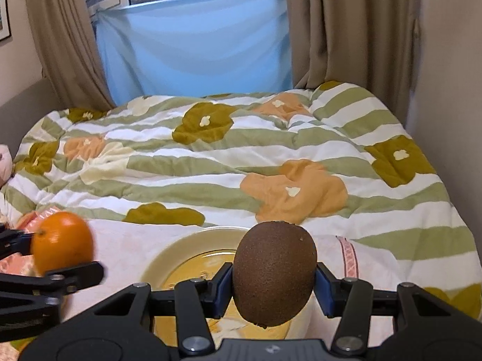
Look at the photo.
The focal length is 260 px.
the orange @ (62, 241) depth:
13.6 centimeters.
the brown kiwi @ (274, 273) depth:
11.7 centimeters.
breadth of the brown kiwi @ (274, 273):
4.1 centimeters.
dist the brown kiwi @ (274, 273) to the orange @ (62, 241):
14.6 centimeters.
